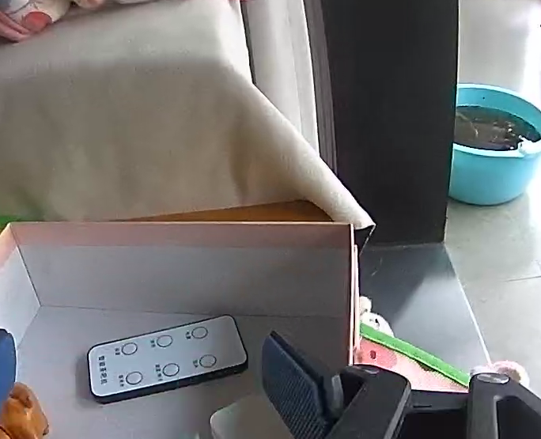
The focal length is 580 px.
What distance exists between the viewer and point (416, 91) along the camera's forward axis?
1.014m

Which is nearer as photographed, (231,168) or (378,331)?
(378,331)

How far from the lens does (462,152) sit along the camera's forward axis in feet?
4.019

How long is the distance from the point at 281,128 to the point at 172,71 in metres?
0.083

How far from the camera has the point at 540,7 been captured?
2.643m

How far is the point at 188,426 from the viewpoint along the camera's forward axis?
281mm

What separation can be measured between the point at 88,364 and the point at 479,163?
1094 millimetres

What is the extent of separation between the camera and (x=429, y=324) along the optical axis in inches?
40.72

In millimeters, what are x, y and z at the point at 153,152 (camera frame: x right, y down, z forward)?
(-84, -48, 417)

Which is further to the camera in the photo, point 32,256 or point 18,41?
point 18,41

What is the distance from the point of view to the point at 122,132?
407mm

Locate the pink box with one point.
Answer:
(352, 293)

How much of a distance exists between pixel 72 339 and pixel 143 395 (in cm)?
6.5

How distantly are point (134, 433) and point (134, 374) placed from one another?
0.034 m

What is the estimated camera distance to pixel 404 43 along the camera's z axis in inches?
37.58

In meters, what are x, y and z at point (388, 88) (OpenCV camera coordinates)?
(0.211, -0.221, 0.998)

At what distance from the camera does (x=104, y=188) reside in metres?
0.433

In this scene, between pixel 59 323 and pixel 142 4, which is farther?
pixel 142 4
